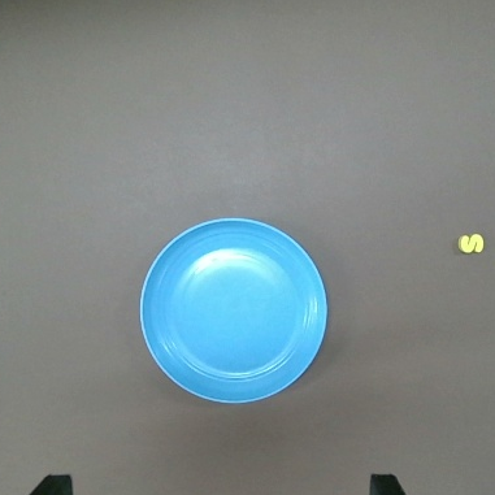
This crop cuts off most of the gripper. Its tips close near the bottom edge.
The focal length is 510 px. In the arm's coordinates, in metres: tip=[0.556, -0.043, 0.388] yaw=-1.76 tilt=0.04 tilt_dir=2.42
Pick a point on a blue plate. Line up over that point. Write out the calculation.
Blue plate: pixel (234, 295)
Where the gripper would land: (252, 309)
Error right in the image: about -0.019 m
Error up in the image: about 0.016 m
Image right, in the arm's axes = (cos(yaw), sin(yaw)) = (cos(-1.76), sin(-1.76)) = (-0.188, -0.982)
Image up, in the arm's axes = (-sin(yaw), cos(yaw)) = (0.982, -0.188)
Move = error right * image right + error up * image up = -0.019 * (-0.188, -0.982) + 0.016 * (0.982, -0.188) = (0.019, 0.016) m
Goal = tip + move = (0.556, -0.043) + (0.019, 0.016) = (0.575, -0.027) m
Distance to move = sqrt(0.019^2 + 0.016^2) = 0.025 m
Lined up already (within 0.02 m)? 0.025 >= 0.02, so no
